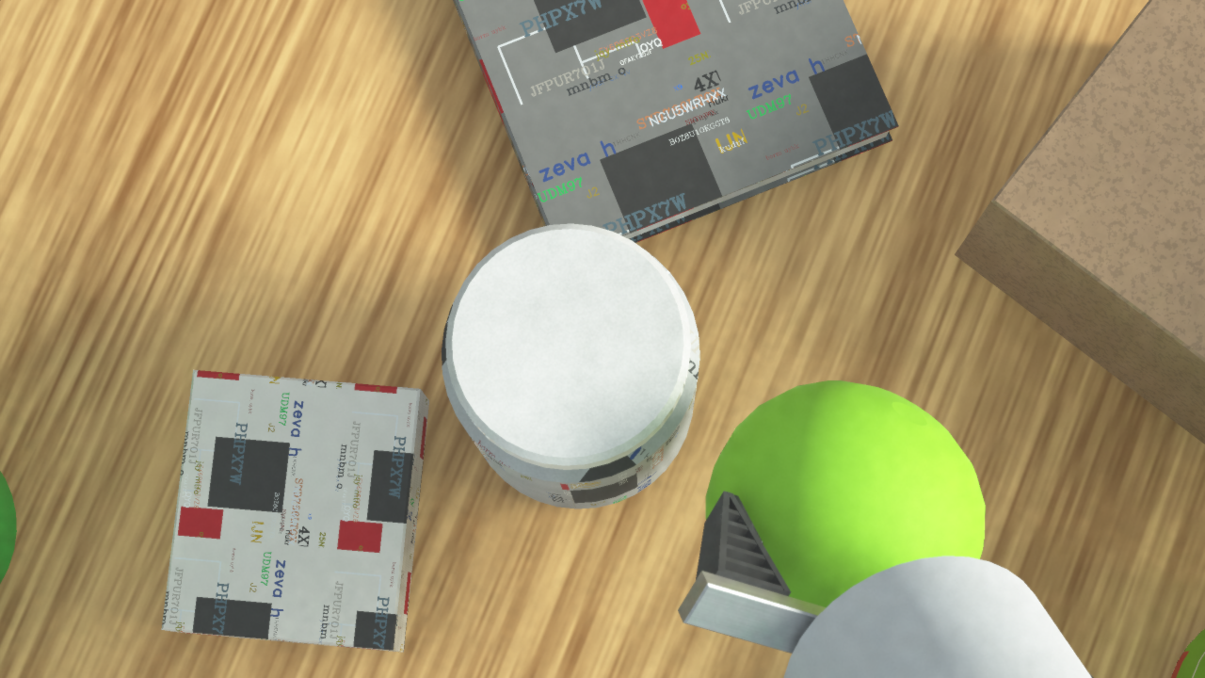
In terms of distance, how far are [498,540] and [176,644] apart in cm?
11.0

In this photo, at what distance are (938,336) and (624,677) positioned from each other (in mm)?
153

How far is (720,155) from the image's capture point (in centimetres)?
68.7

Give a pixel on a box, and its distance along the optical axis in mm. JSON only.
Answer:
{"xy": [297, 510], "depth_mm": 660}

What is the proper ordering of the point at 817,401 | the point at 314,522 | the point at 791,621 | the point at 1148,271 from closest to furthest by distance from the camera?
the point at 791,621 → the point at 817,401 → the point at 1148,271 → the point at 314,522

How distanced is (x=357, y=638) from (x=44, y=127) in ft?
0.69

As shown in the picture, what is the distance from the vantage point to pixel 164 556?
27.06 inches

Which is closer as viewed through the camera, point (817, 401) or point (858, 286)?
point (817, 401)

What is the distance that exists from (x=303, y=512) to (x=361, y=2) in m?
0.18

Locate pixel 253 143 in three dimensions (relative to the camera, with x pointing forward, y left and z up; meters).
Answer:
(0.711, 0.119, 0.067)

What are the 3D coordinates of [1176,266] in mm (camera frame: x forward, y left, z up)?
(617, -170, 22)

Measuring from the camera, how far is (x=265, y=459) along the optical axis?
2.174 ft

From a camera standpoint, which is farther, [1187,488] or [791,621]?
[1187,488]

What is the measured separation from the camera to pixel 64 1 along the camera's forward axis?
0.72 m

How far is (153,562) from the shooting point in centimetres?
68.7

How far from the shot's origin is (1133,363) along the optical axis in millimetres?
662

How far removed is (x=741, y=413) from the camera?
691 millimetres

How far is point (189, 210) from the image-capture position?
70.7cm
